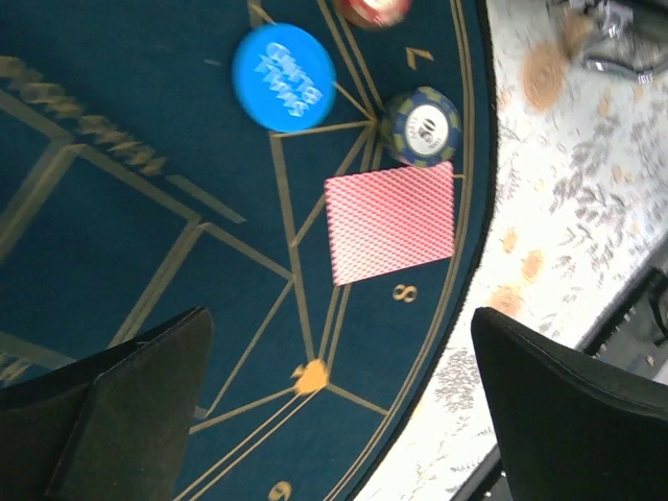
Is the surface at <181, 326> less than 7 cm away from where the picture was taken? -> No
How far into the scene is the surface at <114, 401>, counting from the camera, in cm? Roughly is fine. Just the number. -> 9
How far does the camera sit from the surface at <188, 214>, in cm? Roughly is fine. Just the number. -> 22
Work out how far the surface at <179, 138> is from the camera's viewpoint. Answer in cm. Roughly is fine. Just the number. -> 21
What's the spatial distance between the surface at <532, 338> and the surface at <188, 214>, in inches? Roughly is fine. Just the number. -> 7
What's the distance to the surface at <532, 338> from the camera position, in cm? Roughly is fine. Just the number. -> 11
